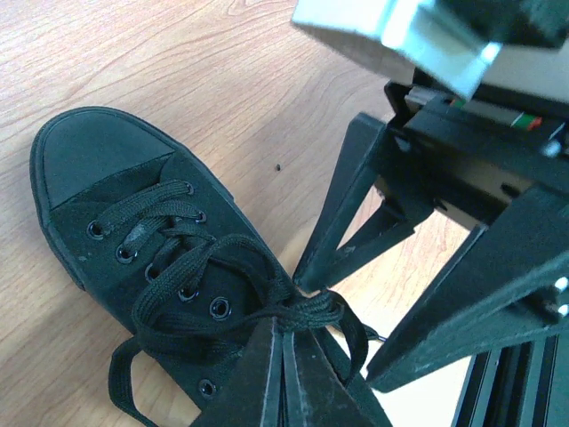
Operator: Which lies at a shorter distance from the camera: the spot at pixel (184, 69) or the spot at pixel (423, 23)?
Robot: the spot at pixel (423, 23)
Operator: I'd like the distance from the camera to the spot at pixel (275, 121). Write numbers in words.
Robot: twenty-seven centimetres
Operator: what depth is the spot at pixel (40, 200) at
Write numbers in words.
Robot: sixteen centimetres
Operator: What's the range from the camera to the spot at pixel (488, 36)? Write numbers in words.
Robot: seven centimetres
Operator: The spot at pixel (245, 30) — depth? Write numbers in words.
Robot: thirty-one centimetres
